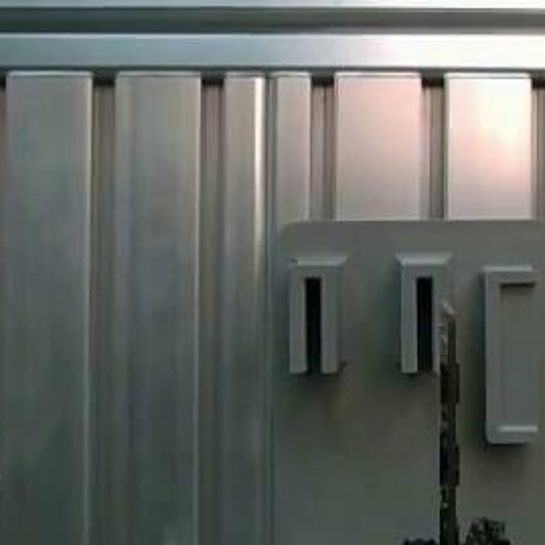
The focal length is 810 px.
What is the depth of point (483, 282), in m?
0.279
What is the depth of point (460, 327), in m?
0.279
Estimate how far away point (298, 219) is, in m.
0.287
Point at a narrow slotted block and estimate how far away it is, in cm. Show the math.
Pixel: (509, 284)
Opposite edges: (511, 268), (511, 442)
Size in pixels = 442 − 268 = 174 px
True size ≈ 5.8 cm
Distance = focal length × true size / size in pixels = 810 × 5.8 / 174 = 27.0 cm
